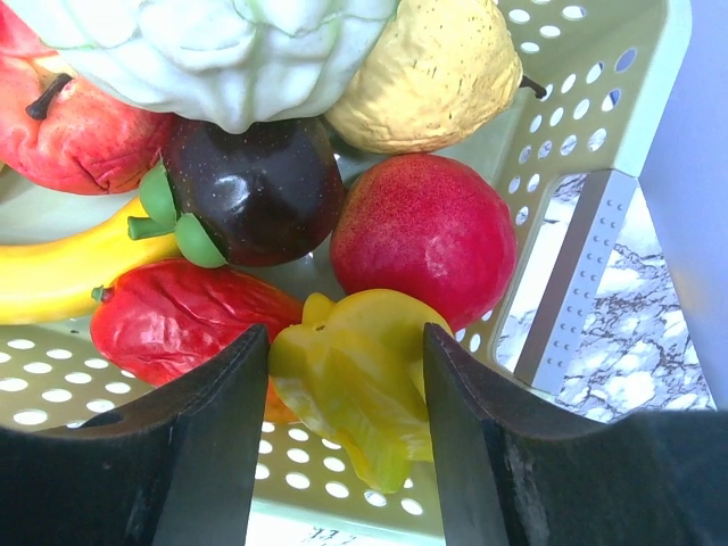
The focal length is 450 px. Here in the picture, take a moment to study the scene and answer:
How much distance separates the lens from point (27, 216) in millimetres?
191

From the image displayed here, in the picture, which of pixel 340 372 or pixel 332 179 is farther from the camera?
pixel 332 179

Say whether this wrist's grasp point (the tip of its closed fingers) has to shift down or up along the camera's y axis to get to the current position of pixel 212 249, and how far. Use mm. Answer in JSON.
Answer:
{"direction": "up", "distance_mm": 28}

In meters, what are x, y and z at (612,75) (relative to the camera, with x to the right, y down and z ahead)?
(0.088, -0.071, 0.158)

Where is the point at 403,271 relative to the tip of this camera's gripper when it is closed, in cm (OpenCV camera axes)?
(1.9, -2.1, 0.6)

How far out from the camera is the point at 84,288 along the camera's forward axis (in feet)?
0.547

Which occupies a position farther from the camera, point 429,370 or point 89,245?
point 89,245

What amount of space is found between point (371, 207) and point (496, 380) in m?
0.089

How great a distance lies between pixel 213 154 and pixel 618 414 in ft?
0.845

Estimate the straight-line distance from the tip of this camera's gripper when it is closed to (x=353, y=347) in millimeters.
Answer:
32

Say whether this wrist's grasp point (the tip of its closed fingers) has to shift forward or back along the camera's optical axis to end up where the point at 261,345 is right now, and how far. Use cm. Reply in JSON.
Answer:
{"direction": "back", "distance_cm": 3.3}

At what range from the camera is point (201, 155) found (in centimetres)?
13.8

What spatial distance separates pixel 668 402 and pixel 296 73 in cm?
28.2

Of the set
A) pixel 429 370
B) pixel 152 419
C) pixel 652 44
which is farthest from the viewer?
pixel 652 44

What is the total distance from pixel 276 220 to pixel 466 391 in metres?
0.094

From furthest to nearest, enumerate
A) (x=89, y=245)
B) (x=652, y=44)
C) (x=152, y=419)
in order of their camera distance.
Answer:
(x=89, y=245) → (x=652, y=44) → (x=152, y=419)

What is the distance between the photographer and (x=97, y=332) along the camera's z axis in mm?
156

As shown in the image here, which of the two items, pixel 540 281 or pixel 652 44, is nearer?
pixel 652 44

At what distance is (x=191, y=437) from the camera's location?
0.130 feet

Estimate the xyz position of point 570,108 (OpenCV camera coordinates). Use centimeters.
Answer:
(8.2, -6.7, 17.7)

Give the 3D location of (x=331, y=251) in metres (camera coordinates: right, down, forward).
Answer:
(-0.014, -0.009, 0.176)

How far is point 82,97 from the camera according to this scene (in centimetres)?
13.7

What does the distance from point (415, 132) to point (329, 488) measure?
12.9 cm

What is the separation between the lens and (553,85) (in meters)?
0.194

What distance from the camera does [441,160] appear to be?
16.6 cm

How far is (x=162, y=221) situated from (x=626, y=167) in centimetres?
15.8

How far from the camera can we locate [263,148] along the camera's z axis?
140mm
